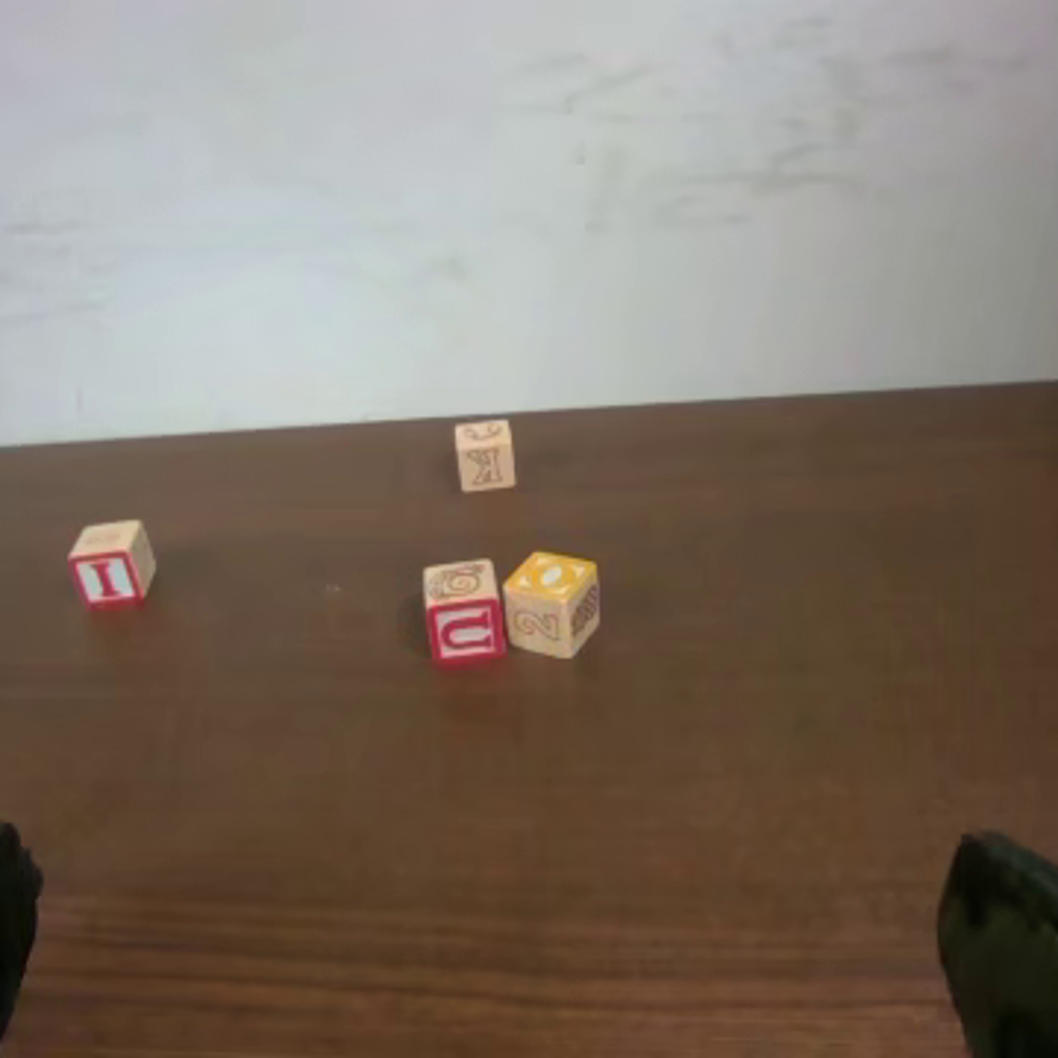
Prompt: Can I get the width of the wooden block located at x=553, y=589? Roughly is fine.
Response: 4 centimeters

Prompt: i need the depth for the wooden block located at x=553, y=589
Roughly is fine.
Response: 39 centimeters

